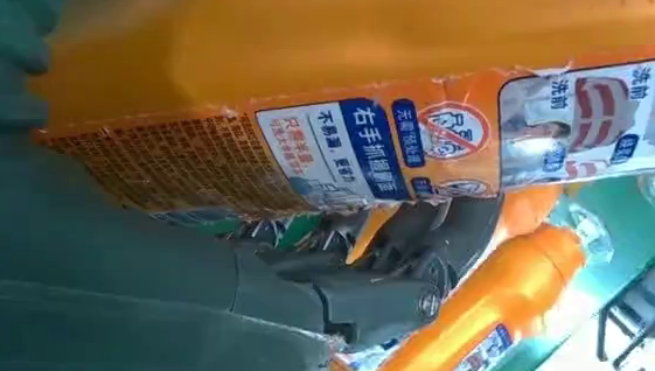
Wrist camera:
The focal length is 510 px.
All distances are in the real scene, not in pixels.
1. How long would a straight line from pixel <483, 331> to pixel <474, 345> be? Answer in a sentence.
The 3D distance between pixel <483, 331> and pixel <474, 345> comes to 1.1 centimeters.
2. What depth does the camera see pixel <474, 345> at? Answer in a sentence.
Pixel <474, 345> has a depth from the camera of 33.8 centimeters.
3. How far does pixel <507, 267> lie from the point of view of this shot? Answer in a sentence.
From the lens, pixel <507, 267> is about 34.4 centimeters away.
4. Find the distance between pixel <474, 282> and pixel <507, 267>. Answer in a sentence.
Pixel <507, 267> lies at a distance from pixel <474, 282> of about 2.6 centimeters.
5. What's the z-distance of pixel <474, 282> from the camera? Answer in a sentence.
The picture puts pixel <474, 282> at a depth of 34.2 centimeters.
